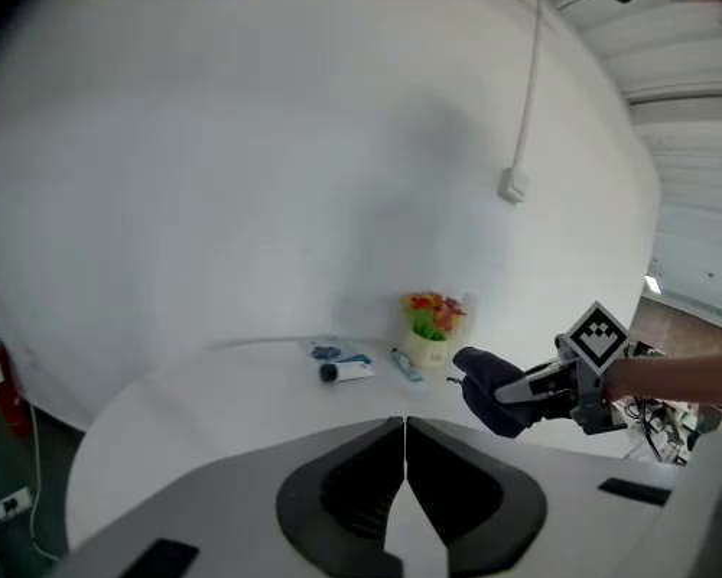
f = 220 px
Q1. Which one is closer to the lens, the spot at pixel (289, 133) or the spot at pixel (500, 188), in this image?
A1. The spot at pixel (289, 133)

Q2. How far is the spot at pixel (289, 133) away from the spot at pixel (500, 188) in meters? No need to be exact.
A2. 0.59m

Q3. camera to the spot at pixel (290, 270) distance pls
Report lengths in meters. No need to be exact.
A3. 0.53m

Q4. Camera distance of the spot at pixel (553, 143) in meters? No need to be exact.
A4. 0.54m

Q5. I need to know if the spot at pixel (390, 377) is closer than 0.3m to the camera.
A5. No

